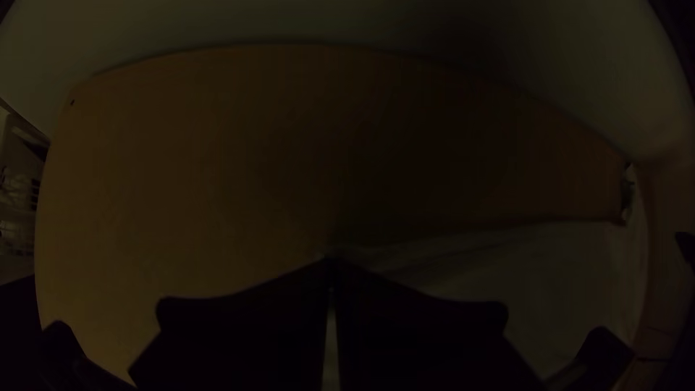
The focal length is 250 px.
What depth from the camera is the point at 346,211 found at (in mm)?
133

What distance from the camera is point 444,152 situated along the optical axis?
0.477 feet

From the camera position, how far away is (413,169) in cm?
14.1

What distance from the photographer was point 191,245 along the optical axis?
12.3cm

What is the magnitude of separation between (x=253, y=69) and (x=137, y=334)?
194 millimetres

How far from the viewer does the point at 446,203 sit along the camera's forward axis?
0.455 ft

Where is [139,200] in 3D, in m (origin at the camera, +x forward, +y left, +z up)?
(0.124, 0.122, -0.002)

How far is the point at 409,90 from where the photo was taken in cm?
15.3

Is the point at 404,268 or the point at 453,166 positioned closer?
the point at 404,268

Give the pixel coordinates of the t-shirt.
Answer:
(557, 268)

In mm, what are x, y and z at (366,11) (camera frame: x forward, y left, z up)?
(150, -27, 142)

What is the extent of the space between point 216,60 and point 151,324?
18.4cm

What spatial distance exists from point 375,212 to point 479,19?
0.584 feet

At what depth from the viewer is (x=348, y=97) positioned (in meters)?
0.15

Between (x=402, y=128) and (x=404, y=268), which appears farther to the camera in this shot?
(x=402, y=128)

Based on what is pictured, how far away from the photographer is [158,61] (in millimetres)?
145

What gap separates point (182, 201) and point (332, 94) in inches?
4.39

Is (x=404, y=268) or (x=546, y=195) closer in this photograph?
(x=404, y=268)
